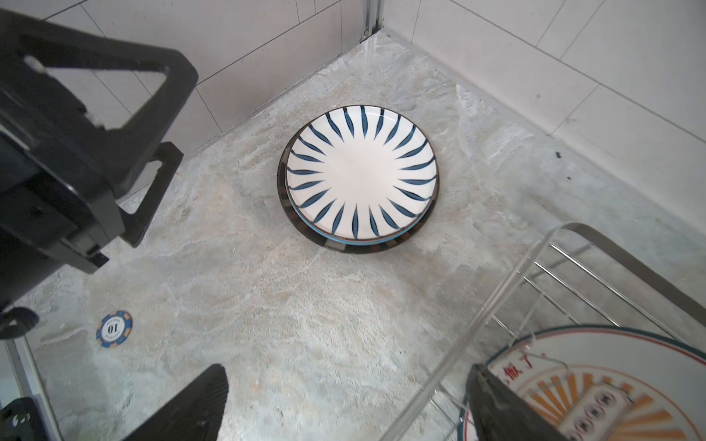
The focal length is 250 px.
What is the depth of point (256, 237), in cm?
34.5
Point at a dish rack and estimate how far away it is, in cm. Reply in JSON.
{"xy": [432, 397], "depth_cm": 27.0}
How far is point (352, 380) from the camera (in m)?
0.279
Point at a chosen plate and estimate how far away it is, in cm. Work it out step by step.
Location: (361, 175)
Edge pixels: (286, 191), (435, 159)
Apparent size = sqrt((435 - 286)^2 + (191 - 159)^2) = 152 px
Actual size: about 20.3 cm
Distance from the camera = focal length * actual size / apparent size = 250 * 20.3 / 152 = 33.4 cm
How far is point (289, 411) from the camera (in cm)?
27.0
